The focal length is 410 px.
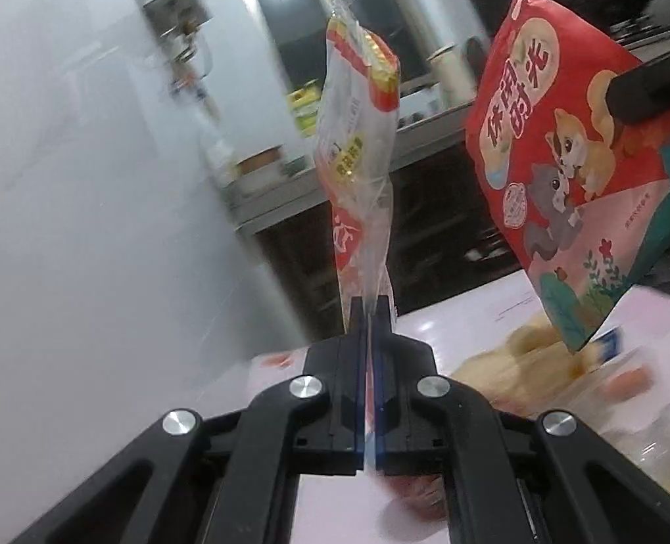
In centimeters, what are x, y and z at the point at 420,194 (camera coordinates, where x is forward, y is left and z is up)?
(161.8, -35.2, 31.9)

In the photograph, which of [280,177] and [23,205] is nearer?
[23,205]

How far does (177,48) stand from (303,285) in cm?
115.2

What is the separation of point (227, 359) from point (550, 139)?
29.08 inches

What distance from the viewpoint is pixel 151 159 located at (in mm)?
784

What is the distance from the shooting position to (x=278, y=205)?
1308 millimetres

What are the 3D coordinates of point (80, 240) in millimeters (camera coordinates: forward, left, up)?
(439, 323, 27)

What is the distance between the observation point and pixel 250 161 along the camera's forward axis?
1561 mm

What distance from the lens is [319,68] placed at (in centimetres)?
183.4

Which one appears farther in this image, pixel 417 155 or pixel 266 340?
pixel 417 155

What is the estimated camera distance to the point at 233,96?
174.2 centimetres

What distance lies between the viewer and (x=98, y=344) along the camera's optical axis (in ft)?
1.329

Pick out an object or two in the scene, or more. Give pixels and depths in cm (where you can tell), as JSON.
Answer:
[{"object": "red snack bag", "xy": [578, 180], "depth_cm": 15.9}, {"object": "clear wrapper", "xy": [359, 134]}]

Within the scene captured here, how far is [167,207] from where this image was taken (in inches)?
31.35

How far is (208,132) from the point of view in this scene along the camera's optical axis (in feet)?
3.856

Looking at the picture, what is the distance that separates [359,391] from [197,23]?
153.2 centimetres

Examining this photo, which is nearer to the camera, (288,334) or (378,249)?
(378,249)

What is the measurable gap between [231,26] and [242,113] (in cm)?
49.1
